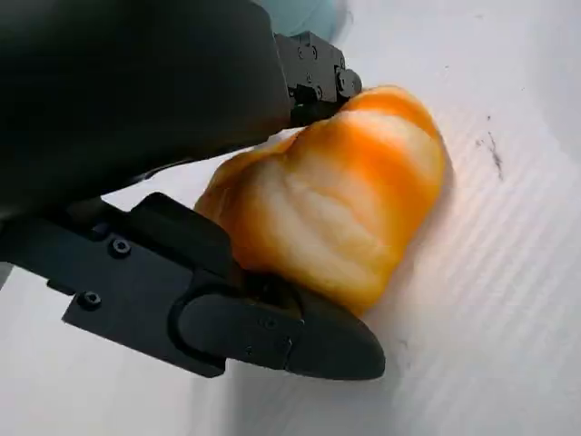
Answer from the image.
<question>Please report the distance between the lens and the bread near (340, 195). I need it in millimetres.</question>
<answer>104</answer>
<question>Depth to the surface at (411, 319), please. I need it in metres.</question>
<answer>0.114</answer>
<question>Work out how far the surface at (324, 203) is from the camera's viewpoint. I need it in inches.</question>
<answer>4.1</answer>
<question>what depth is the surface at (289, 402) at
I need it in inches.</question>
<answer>5.1</answer>
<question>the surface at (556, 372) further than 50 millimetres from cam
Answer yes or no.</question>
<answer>yes</answer>
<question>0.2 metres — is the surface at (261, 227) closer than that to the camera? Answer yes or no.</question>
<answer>yes</answer>
